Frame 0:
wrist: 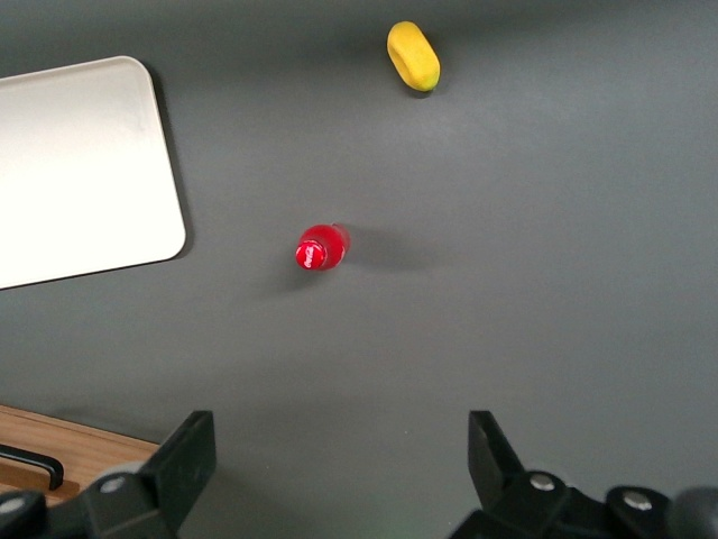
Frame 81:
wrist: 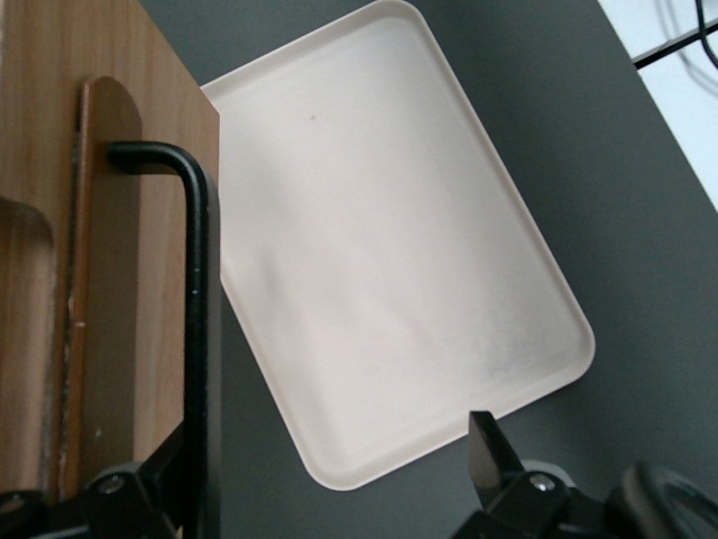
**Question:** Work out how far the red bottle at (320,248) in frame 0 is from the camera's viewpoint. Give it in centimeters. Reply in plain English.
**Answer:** 40.8 centimeters.

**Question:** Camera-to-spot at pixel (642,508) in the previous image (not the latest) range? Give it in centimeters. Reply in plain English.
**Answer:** Somewhere near 8.6 centimeters.

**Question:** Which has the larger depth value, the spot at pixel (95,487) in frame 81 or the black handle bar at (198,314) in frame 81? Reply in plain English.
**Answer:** It would be the black handle bar at (198,314) in frame 81.

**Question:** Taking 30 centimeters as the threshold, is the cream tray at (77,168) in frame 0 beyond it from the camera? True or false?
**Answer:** True

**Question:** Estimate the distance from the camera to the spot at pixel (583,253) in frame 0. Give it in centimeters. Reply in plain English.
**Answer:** It's about 58.3 centimeters away.

